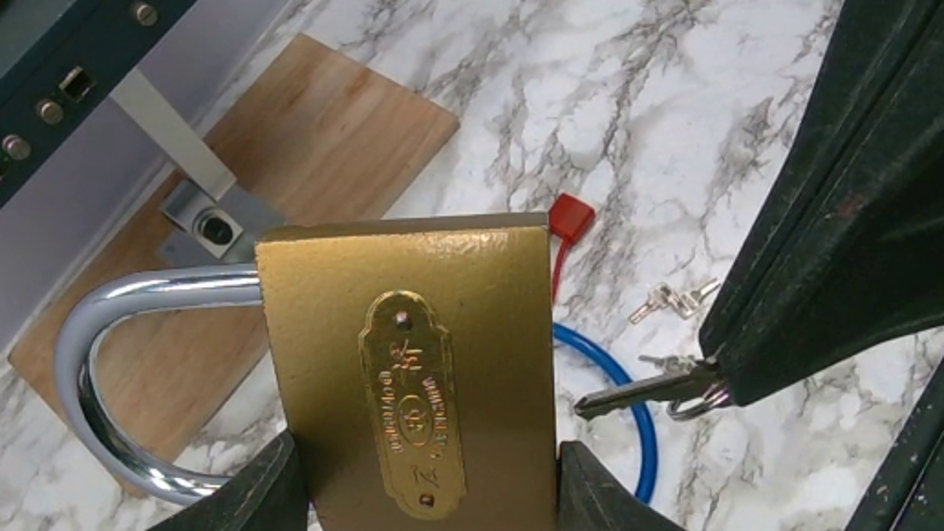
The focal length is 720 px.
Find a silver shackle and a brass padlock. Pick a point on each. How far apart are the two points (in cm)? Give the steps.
Silver shackle: at (211, 284), depth ~ 12.7 cm
Brass padlock: at (410, 325), depth ~ 12.3 cm
Offset across the image ~ 3.7 cm
Depth offset = 12.7 - 12.3 = 0.4 cm
Straight-line distance = sqrt(offset across the image**2 + depth offset**2) = sqrt(3.7**2 + 0.4**2) = 3.7 cm
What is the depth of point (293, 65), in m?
0.73
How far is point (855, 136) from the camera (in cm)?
11.1
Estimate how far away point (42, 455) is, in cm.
65.6
